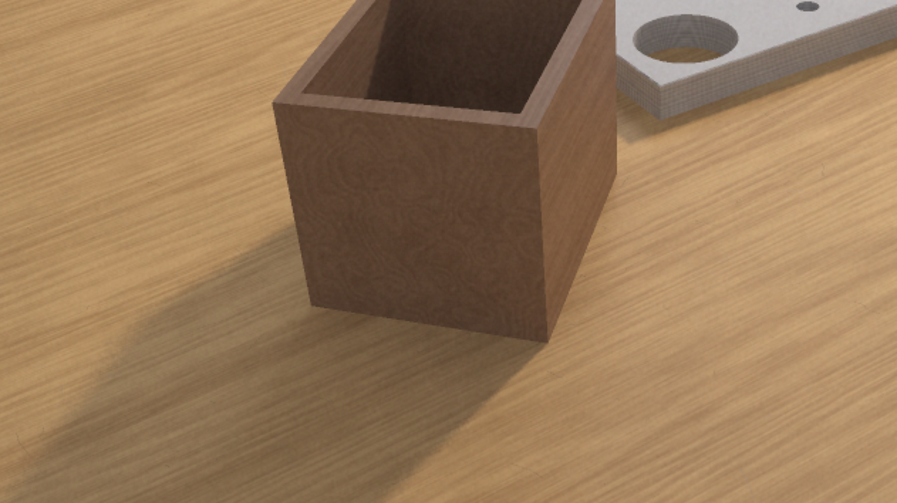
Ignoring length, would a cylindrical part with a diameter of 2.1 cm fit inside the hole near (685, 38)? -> Yes.
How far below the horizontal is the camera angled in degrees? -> About 37 deg.
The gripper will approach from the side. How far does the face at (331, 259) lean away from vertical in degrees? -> About 0 deg.
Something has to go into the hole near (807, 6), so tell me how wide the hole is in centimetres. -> About 0.9 cm.
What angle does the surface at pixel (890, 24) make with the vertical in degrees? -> About 0 deg.
